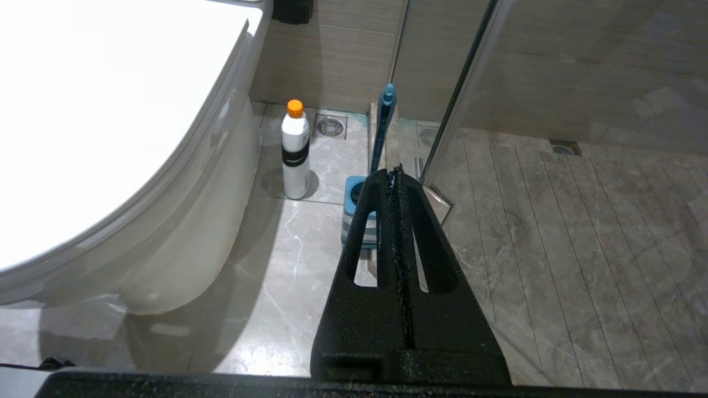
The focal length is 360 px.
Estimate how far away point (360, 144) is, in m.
1.05
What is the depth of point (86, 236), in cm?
36.5
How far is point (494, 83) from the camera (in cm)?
41.1
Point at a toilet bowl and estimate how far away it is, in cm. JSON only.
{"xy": [131, 141], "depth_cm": 40.8}
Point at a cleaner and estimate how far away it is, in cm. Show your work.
Pixel: (293, 127)
Opposite edges: (282, 149), (309, 149)
Span in pixels = 309 − 282 = 27 px
True span ≈ 6.1 cm
Distance = focal length × true span / span in pixels = 360 × 6.1 / 27 = 81.3 cm
